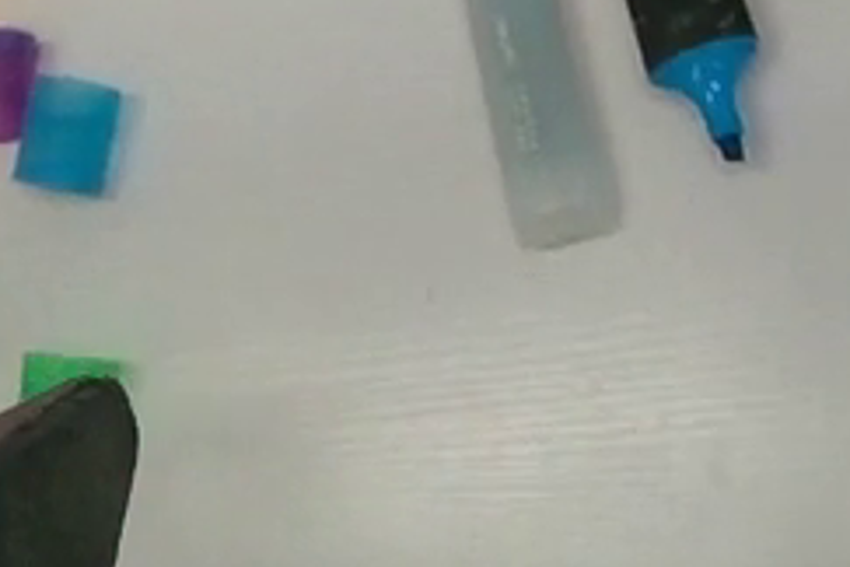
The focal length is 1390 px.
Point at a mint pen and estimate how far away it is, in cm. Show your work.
Position in the image: (561, 190)
Opposite edges: (478, 63), (571, 43)
Apparent size = √((571 - 478)² + (63 - 43)²) = 95 px
Physical size ≈ 2.4 cm
Depth = focal length × physical size / apparent size = 1390 × 2.4 / 95 = 35.1 cm
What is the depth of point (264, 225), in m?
0.366
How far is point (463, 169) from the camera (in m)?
0.351
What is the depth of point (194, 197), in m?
0.375
